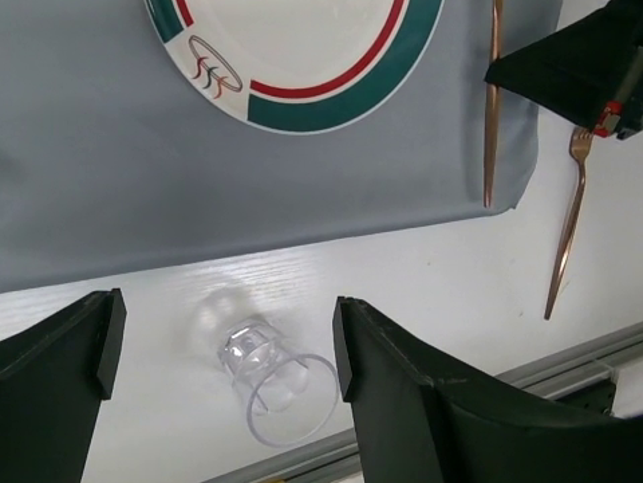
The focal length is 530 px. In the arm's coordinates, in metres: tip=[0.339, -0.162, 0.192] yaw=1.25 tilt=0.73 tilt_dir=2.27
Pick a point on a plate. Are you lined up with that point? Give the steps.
Plate: at (295, 22)
Where the gripper would land if lowered straight down: (107, 200)
Gap right in the image ≈ 0.116 m
Gap up in the image ≈ 0.102 m
Image right, in the arm's axes = (cos(yaw), sin(yaw)) = (cos(1.25), sin(1.25)) = (0.315, 0.949)
Image up, in the arm's axes = (-sin(yaw), cos(yaw)) = (-0.949, 0.315)
Move = gap right × image right + gap up × image up = 0.116 × (0.315, 0.949) + 0.102 × (-0.949, 0.315) = (-0.060, 0.142) m
New position = tip + move = (0.339, -0.162) + (-0.060, 0.142) = (0.279, -0.020) m
Length of the move = √((-0.060)² + 0.142²) = 0.154 m
Lined up (within 0.02 m)? 0.154 ≥ 0.02, so no
